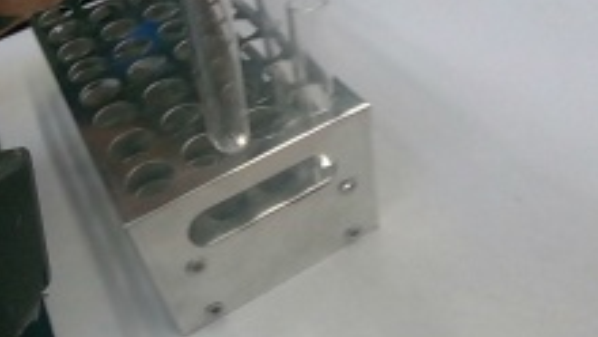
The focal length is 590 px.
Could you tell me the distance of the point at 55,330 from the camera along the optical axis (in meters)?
0.261

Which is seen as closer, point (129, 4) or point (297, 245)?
point (297, 245)

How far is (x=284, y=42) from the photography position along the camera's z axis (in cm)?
22.6

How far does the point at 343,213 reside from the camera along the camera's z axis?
256 mm

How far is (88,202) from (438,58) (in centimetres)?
22.3

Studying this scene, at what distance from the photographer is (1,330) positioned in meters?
0.074

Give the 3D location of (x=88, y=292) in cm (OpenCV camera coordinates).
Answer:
(-9.8, 5.8, 27.4)

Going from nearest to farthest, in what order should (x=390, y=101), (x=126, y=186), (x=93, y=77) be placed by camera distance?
(x=126, y=186), (x=93, y=77), (x=390, y=101)

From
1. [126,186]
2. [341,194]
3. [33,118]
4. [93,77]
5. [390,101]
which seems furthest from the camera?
[33,118]

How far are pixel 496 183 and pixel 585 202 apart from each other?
0.040 metres

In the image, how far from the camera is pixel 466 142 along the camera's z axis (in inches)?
12.14

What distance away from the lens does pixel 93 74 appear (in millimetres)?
274

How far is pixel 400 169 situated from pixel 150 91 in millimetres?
129

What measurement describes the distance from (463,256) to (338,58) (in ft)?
0.561

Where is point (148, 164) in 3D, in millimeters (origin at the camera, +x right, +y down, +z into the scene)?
(-56, -2, 220)

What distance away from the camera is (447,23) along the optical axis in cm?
39.1

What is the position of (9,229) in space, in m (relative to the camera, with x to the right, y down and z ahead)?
(-0.037, 0.008, 0.076)

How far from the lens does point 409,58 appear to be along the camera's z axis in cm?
36.9

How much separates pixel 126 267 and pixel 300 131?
11.9 centimetres

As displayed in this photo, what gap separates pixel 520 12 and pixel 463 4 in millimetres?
38

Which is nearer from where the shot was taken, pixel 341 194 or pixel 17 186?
pixel 17 186

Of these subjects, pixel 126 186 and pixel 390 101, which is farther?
pixel 390 101

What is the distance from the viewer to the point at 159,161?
0.724ft
